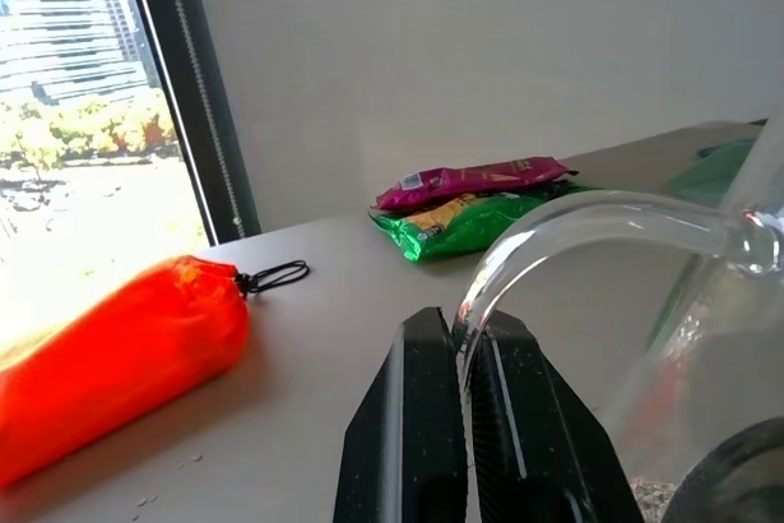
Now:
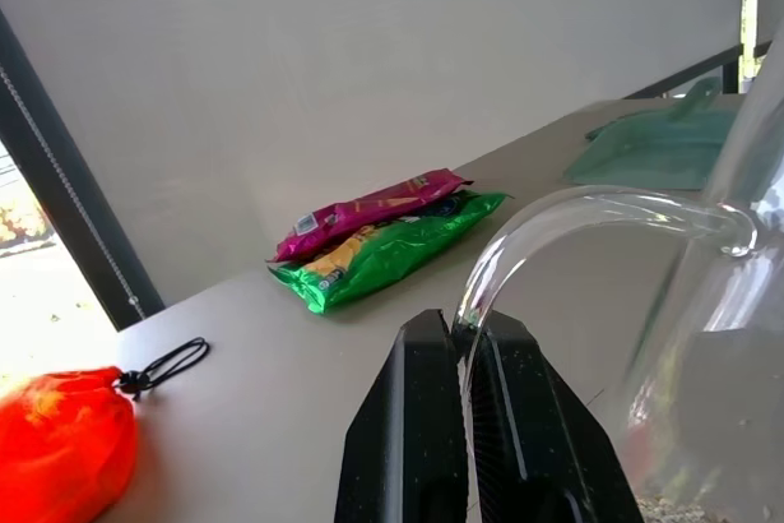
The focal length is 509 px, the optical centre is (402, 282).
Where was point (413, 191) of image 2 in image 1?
[515, 172]
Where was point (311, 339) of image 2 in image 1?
[402, 281]
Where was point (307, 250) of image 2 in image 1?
[409, 205]
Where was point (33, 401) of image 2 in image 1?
[181, 272]
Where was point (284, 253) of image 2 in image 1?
[388, 202]
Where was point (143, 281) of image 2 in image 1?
[249, 204]
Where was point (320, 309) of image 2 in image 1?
[415, 257]
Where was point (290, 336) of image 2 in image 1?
[383, 274]
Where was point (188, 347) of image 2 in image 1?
[290, 266]
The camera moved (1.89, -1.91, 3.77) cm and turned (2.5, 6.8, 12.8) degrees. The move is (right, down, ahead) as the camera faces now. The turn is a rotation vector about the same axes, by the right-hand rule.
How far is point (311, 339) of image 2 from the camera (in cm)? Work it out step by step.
Match in image 1: (402, 281)
Lens distortion: small
With the camera's turn undone = (402, 281) rotated by (-2.5, -6.8, -12.8) degrees = (344, 310)
Shift in x = 344 - 311 = 33 px
Pixels from centre = 344 - 402 = -58 px
Depth = (focal length * move right - pixels from centre * move ahead) / shift = (509 * 1.89 - (-58) * 3.77) / 33 = (962.01 - (-218.66)) / 33 = 1180.67 / 33 = 35.8 cm
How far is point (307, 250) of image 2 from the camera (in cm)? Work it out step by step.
Match in image 1: (409, 205)
Lens distortion: small
With the camera's turn undone = (409, 205) rotated by (-2.5, -6.8, -12.8) degrees = (334, 234)
Shift in x = 334 - 307 = 27 px
Pixels from centre = 334 - 402 = -68 px
Depth = (focal length * move right - pixels from centre * move ahead) / shift = (509 * 1.89 - (-68) * 3.77) / 27 = (962.01 - (-256.36)) / 27 = 1218.37 / 27 = 45.1 cm
